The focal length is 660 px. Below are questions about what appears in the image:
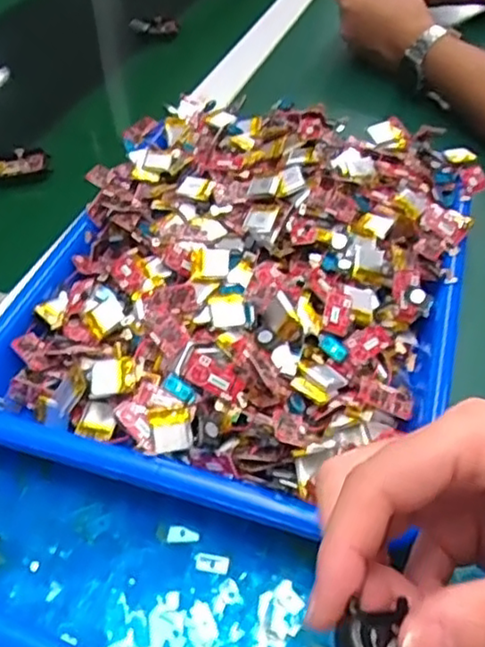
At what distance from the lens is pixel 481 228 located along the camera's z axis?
0.583 metres

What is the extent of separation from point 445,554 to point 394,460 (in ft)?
0.213

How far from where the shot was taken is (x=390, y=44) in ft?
2.037

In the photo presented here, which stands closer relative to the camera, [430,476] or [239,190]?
[430,476]

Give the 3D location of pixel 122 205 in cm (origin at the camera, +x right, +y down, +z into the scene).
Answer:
(-8.2, -8.1, 44.9)

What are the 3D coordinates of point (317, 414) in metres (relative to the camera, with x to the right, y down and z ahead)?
(0.037, 0.045, 0.330)

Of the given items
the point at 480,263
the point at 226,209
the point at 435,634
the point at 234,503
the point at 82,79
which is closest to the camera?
the point at 435,634

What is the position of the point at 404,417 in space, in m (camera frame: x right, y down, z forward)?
(0.084, 0.049, 0.344)

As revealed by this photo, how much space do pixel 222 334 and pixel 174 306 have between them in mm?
31

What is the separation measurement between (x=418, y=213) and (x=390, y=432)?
0.154 metres

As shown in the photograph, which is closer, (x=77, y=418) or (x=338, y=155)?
(x=77, y=418)

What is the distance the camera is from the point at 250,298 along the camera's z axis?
36.0cm

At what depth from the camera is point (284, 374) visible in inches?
13.64

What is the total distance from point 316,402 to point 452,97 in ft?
1.279

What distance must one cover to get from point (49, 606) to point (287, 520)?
112 millimetres

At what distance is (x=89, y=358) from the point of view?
0.357 m

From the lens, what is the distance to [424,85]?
606 millimetres

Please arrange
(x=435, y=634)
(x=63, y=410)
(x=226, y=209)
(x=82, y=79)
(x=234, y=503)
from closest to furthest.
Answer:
(x=435, y=634), (x=234, y=503), (x=63, y=410), (x=226, y=209), (x=82, y=79)

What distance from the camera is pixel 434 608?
0.621ft

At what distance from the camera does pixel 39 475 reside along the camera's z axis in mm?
342

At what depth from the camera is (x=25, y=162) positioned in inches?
21.24

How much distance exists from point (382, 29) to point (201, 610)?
54.5cm

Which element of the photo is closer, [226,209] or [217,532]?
[217,532]
